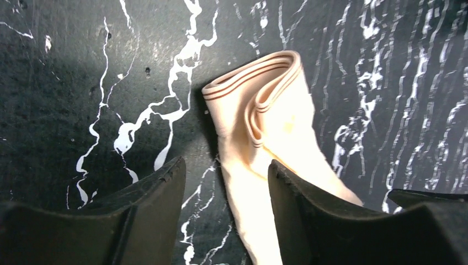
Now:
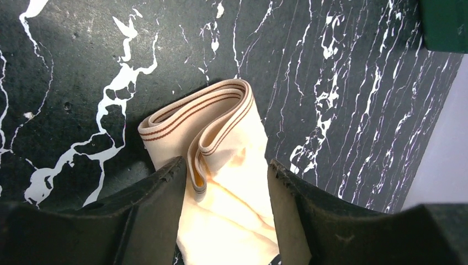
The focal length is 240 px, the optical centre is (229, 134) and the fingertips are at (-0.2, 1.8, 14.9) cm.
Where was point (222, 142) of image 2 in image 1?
[276, 101]
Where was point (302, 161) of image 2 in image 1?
[347, 142]
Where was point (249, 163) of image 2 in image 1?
[297, 131]
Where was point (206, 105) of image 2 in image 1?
[259, 73]
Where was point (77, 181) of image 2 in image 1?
[152, 137]
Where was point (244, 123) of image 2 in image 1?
[292, 88]
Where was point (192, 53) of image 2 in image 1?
[245, 29]
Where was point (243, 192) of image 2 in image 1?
[292, 160]
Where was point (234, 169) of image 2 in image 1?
[284, 134]
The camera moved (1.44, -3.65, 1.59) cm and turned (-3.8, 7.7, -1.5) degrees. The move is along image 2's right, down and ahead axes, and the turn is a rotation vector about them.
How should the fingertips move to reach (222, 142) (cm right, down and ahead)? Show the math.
Same point in image 1: (276, 101)
Lens distortion: small
With the camera's turn undone = (276, 101) rotated by (3.8, -7.7, 1.5) degrees = (245, 86)
Disparity in y = 86 - 142 = -56 px
Pixels from centre = 86 - 134 = -48 px
Depth = (focal length * move down - pixels from centre * move ahead) / disparity = (240 * (-3.65) - (-48) * 1.59) / (-56) = (-876 - (-76.32)) / (-56) = -799.68 / (-56) = 14.3 cm
Right of the camera = (x - centre x) * depth / focal length = (222 - 229) * 14.3 / 240 = -0.4 cm
Down from the camera = (y - centre y) * depth / focal length = (142 - 134) * 14.3 / 240 = 0.5 cm
Offset = (right, down, depth) - fingertips = (-0.4, 0.5, 14.3) - (-0.2, 1.8, 14.9) = (-0.2, -1.3, -0.6) cm
Would the fingertips close on that exact spot? maybe
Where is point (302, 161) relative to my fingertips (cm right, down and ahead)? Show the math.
Same point in image 1: (347, 142)
Lens distortion: small
With the camera's turn undone = (347, 142) rotated by (3.8, -7.7, 1.5) degrees = (309, 129)
Disparity in y = 129 - 161 = -32 px
Pixels from centre = 129 - 134 = -5 px
Depth = (focal length * move down - pixels from centre * move ahead) / disparity = (240 * (-3.65) - (-5) * 1.59) / (-32) = (-876 - (-7.95)) / (-32) = -868.05 / (-32) = 27.1 cm
Right of the camera = (x - centre x) * depth / focal length = (302 - 229) * 27.1 / 240 = 8.2 cm
Down from the camera = (y - centre y) * depth / focal length = (161 - 134) * 27.1 / 240 = 3.0 cm
Offset = (right, down, depth) - fingertips = (8.2, 3.0, 27.1) - (-0.2, 1.8, 14.9) = (8.4, 1.2, 12.2) cm
Would the fingertips close on that exact spot? no
